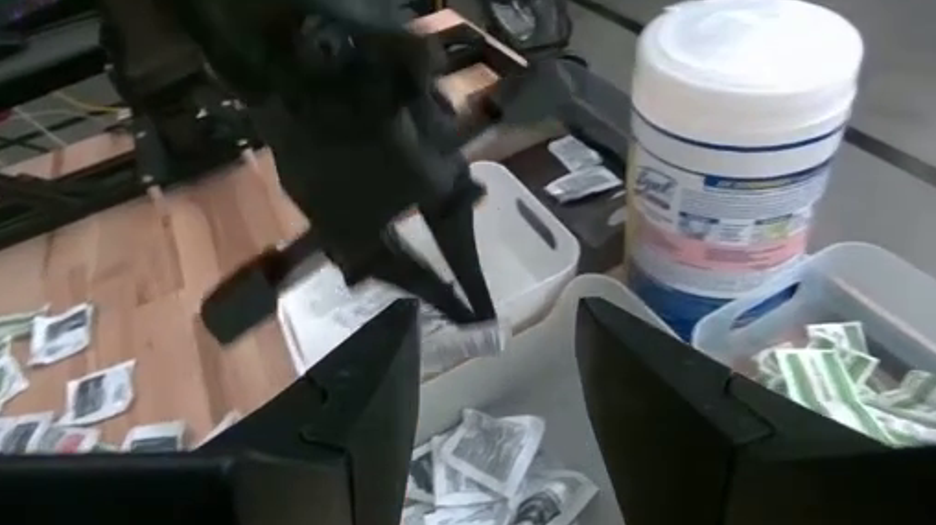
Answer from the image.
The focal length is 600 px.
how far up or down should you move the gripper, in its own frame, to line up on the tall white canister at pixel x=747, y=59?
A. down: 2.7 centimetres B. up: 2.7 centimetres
B.
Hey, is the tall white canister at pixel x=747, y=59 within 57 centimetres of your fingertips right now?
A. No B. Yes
B.
